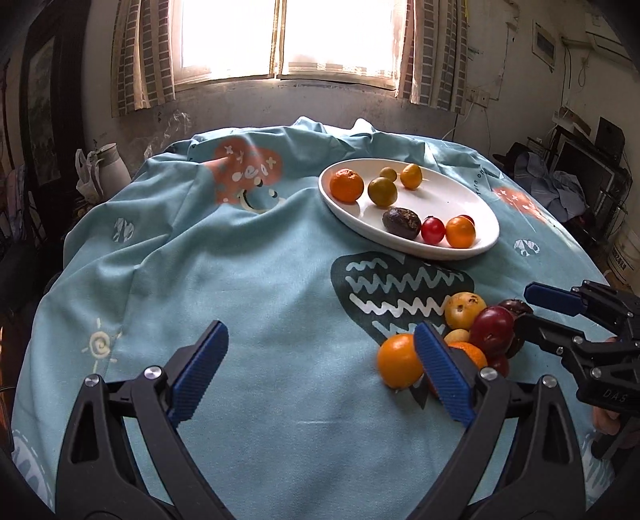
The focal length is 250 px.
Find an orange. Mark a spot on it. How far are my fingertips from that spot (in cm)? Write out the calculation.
Where the fingertips would meet: pixel (319, 317), depth ≈ 13.1 cm
Orange: pixel (345, 185), depth ≈ 29.9 cm
Ahead = object depth - fingertip depth = 29.9 - 13.1 = 16.8 cm
Right of the fingertips ≈ 3.2 cm
Down from the fingertips ≈ -12.1 cm
Distance = √(ahead² + right² + down²) = √(16.8² + 3.2² + (-12.1)²) = 20.9 cm
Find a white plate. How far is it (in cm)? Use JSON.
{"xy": [441, 197], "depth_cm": 36.4}
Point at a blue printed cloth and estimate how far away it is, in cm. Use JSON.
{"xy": [223, 228], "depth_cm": 23.5}
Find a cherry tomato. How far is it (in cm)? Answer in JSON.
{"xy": [432, 230], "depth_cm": 24.8}
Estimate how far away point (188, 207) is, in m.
0.248
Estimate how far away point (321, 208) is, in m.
0.300
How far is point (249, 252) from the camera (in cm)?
23.9
